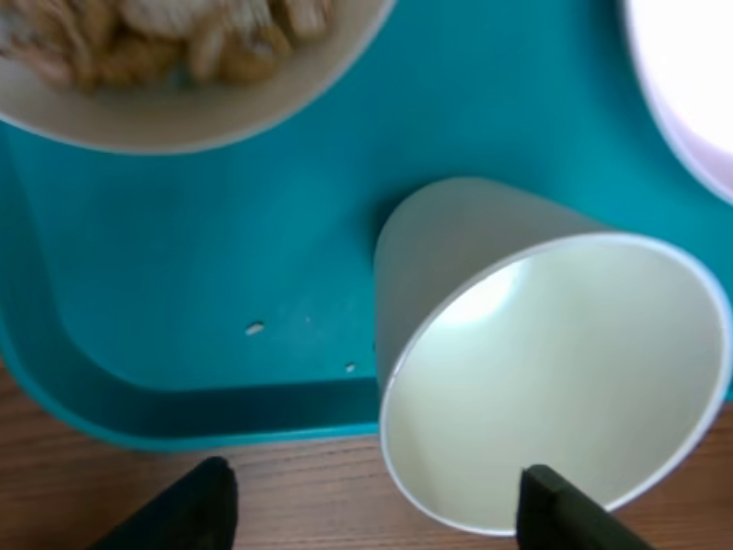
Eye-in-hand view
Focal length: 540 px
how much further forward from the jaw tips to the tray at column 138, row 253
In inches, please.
3.5
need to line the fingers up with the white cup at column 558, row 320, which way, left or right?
right
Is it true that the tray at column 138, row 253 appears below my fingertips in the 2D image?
no
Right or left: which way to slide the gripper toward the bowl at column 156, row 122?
left
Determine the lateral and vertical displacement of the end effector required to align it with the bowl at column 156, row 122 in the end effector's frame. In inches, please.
left: 1.9, up: 2.2
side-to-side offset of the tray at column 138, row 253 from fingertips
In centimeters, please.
left: 7.7
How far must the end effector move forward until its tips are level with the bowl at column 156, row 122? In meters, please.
0.054
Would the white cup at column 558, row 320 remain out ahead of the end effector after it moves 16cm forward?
no
